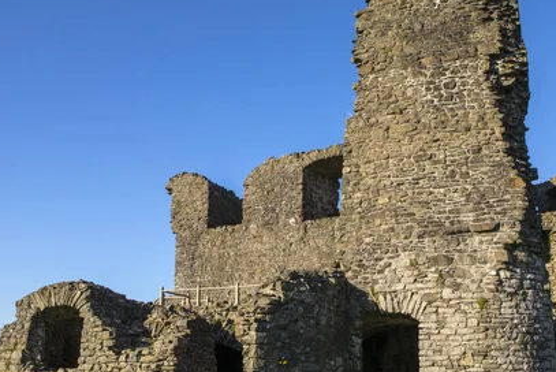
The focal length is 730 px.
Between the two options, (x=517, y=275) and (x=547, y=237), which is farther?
(x=547, y=237)

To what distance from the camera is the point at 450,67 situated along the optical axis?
55.4ft

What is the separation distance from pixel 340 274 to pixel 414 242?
74.2 inches

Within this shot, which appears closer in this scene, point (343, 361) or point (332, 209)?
point (343, 361)

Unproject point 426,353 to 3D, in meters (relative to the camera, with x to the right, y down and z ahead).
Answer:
(3.14, 3.53, 15.13)

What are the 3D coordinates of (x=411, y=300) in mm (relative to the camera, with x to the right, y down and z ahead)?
(2920, 2488, 15722)

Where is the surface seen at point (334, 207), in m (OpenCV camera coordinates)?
(2.12, 0.80, 27.58)

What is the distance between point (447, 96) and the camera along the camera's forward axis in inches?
659

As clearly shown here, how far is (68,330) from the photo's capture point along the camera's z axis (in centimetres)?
2123

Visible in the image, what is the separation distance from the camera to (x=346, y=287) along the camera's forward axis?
16.6m

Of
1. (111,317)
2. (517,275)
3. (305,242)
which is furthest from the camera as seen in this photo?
(305,242)

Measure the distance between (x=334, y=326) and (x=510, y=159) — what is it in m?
5.31

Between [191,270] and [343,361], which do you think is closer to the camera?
[343,361]

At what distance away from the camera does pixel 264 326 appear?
46.4 ft

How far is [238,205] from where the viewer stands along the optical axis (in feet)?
100

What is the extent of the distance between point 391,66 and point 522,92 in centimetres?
315

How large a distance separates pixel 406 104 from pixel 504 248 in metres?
4.20

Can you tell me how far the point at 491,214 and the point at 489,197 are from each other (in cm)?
37

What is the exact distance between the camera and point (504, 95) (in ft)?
53.7

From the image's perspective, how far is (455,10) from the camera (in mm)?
17269

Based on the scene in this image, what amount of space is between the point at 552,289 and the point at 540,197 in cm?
752

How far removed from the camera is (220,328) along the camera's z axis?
700 inches

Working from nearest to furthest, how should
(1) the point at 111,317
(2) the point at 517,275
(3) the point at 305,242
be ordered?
1. (2) the point at 517,275
2. (1) the point at 111,317
3. (3) the point at 305,242
